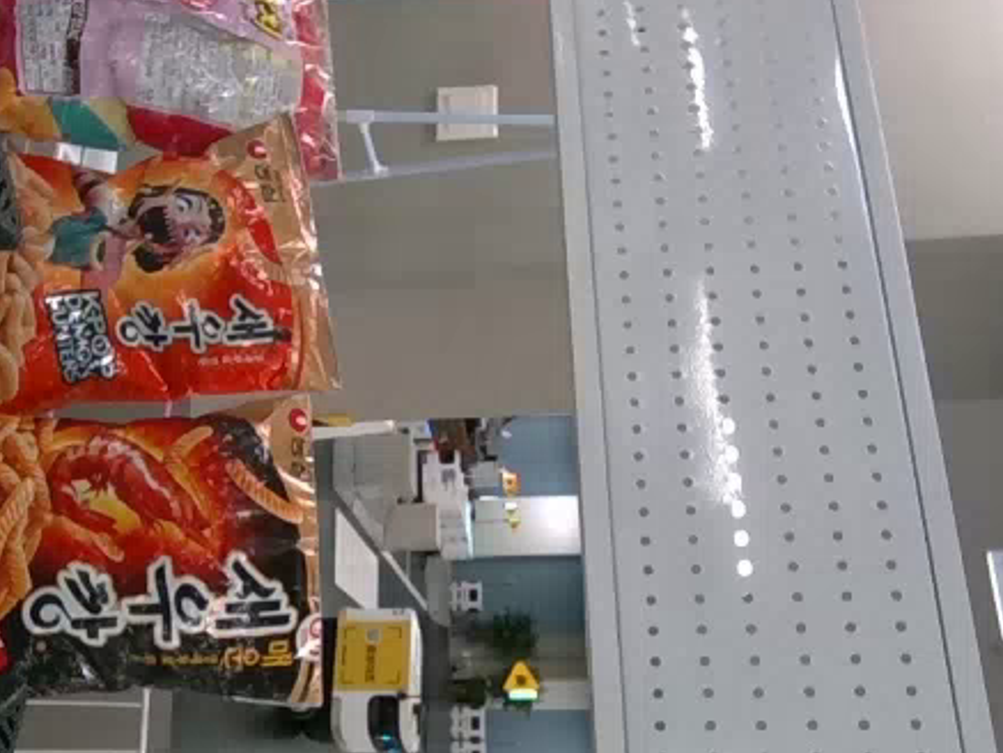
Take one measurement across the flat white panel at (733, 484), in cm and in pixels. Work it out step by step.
Real size ≈ 19.6 cm
Endpoints: (582, 509), (940, 451)
Apparent size = √((940 - 582)² + (509 - 451)²) = 363 px
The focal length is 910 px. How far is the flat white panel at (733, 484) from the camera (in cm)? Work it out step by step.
Depth = focal length × real size / apparent size = 910 × 19.6 / 363 = 49.1 cm
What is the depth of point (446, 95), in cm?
179.4
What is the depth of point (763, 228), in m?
0.534
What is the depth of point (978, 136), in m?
1.602
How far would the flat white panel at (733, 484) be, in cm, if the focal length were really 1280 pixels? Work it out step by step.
Depth = focal length × real size / apparent size = 1280 × 19.6 / 363 = 69.1 cm
